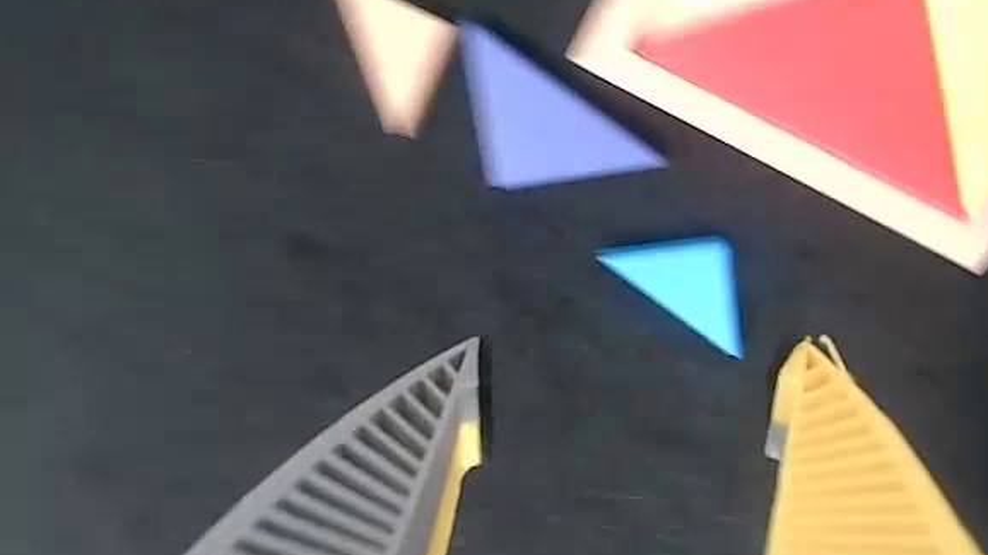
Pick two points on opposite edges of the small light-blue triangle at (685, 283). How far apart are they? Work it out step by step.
Real size ~ 2.5 cm
Edge pixels: (666, 311), (719, 238)
Size in pixels = sqrt((719 - 666)**2 + (311 - 238)**2) = 90 px
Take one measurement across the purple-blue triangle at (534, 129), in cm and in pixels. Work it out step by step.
Real size ~ 3.6 cm
Edge pixels: (491, 185), (569, 85)
Size in pixels = sqrt((569 - 491)**2 + (185 - 85)**2) = 127 px
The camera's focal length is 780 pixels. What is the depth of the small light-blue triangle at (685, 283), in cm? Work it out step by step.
Depth = focal length * real size / size in pixels = 780 * 2.5 / 90 = 21.7 cm
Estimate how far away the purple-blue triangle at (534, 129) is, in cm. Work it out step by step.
Depth = focal length * real size / size in pixels = 780 * 3.6 / 127 = 22.1 cm
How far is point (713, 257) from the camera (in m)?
0.212
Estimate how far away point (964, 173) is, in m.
0.196
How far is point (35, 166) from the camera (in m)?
0.263
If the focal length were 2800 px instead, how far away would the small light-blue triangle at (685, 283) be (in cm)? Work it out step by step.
Depth = focal length * real size / size in pixels = 2800 * 2.5 / 90 = 77.8 cm
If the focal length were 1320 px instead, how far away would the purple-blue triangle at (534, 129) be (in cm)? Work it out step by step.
Depth = focal length * real size / size in pixels = 1320 * 3.6 / 127 = 37.4 cm
